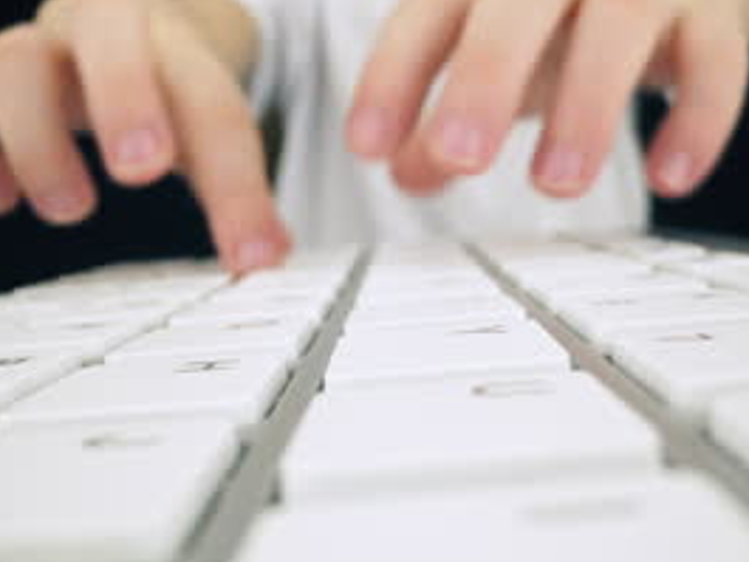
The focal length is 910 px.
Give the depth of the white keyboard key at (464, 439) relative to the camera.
4 centimeters

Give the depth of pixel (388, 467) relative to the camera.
4 centimeters

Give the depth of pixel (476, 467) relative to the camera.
4 centimeters

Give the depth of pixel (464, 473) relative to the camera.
4 centimeters

